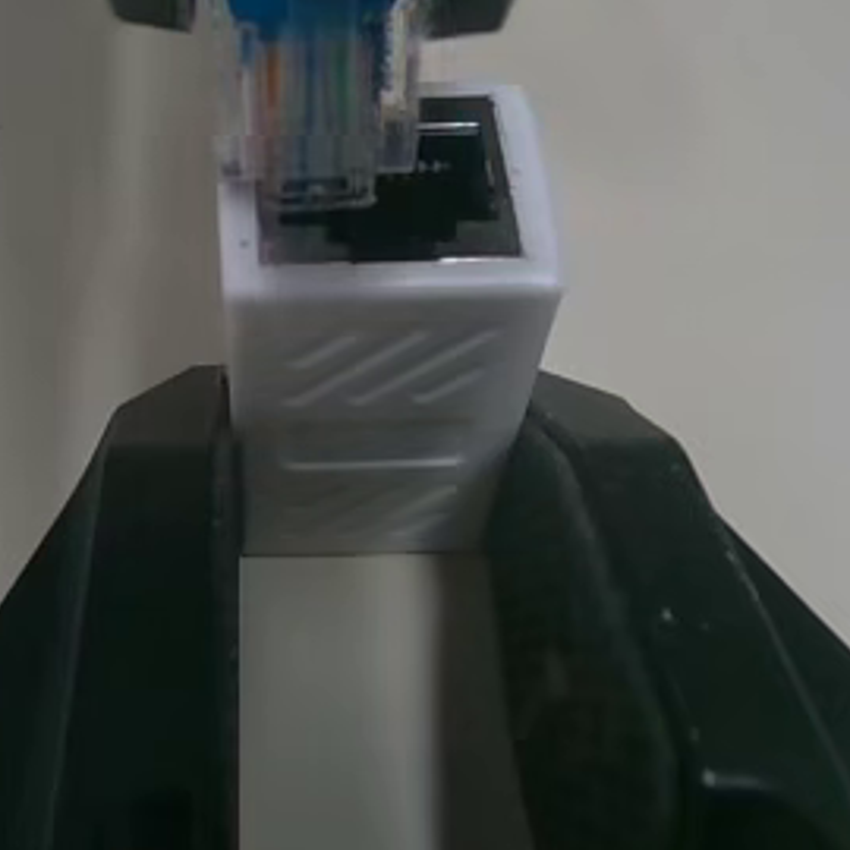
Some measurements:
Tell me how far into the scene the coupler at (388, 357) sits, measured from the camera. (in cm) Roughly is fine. 8
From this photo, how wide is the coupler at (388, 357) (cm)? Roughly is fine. 2
